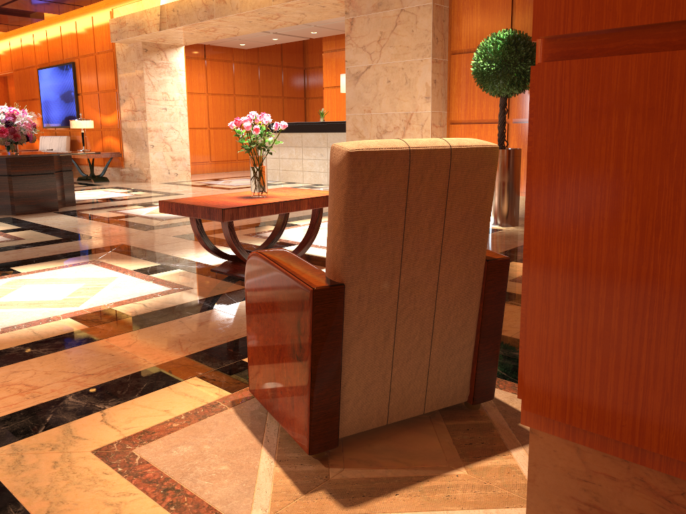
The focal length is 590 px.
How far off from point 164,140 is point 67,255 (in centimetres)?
758

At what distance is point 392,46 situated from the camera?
7.10 metres

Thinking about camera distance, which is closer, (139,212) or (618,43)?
(618,43)

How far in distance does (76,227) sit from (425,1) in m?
4.58

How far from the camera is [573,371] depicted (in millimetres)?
1233

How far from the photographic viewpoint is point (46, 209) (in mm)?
7585

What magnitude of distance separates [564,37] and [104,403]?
1.97m

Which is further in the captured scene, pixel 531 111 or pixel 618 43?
pixel 531 111

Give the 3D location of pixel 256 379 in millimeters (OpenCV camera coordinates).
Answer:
(-305, 517, 2104)

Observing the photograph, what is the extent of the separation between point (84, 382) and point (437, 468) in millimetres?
1473

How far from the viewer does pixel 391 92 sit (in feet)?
23.6

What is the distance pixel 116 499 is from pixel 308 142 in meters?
9.71

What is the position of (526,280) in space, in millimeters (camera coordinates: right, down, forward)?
(404, 104, 1305)

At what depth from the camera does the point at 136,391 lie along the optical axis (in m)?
2.31

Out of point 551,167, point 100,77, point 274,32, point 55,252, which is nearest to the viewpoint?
point 551,167

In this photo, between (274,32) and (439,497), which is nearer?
(439,497)

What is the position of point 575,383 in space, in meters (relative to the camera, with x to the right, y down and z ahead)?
(0.48, 0.31, 1.24)

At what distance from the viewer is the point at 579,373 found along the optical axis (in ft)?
4.03

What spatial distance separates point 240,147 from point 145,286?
37.2ft

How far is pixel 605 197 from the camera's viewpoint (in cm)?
114

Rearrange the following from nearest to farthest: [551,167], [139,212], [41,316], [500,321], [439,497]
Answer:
[551,167], [439,497], [500,321], [41,316], [139,212]

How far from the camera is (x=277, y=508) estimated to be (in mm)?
1581

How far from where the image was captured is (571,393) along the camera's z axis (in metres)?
1.24
